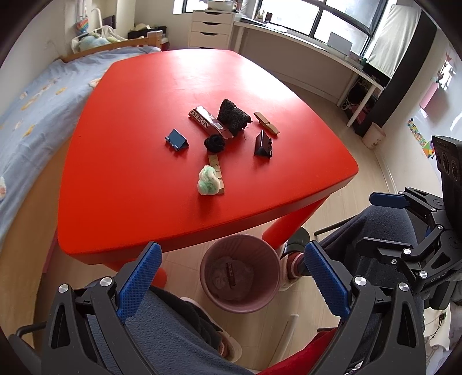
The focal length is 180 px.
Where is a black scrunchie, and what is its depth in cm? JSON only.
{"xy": [214, 143], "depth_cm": 21.7}
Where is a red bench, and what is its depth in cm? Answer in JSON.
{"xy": [139, 179], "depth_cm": 19.4}
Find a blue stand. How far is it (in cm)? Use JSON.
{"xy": [177, 140], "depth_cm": 22.5}
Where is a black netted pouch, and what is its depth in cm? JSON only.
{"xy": [233, 115], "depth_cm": 24.2}
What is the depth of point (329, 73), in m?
1.45
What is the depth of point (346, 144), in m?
1.26
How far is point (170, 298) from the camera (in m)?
0.19
